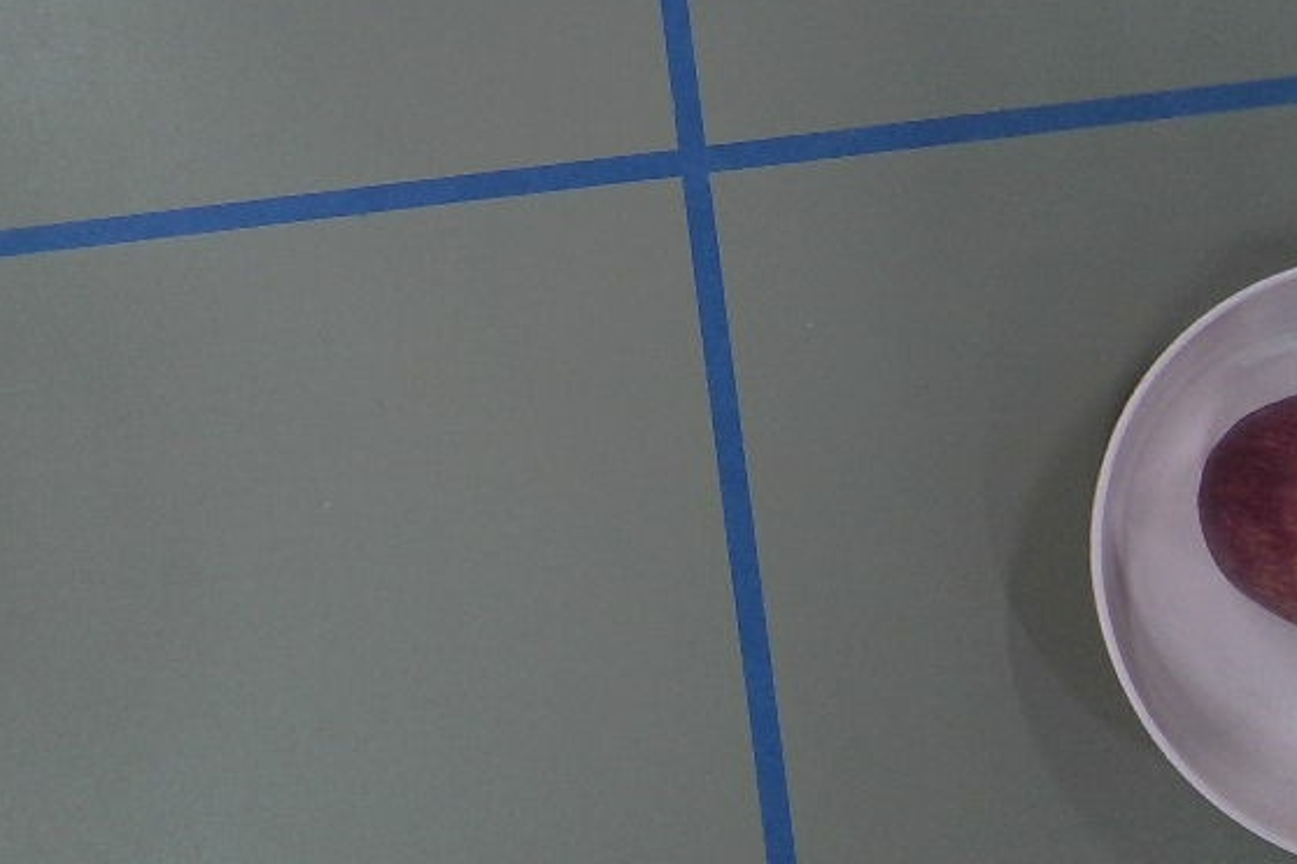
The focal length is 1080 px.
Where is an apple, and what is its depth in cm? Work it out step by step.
Pixel: (1260, 478)
Edges: (1259, 408), (1259, 604)
Span in pixels = 604 - 408 = 196 px
Actual span: about 6.1 cm
Depth = focal length * actual span / span in pixels = 1080 * 6.1 / 196 = 33.6 cm
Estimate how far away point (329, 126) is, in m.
0.395
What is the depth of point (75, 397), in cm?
39.1
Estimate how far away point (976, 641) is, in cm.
37.4
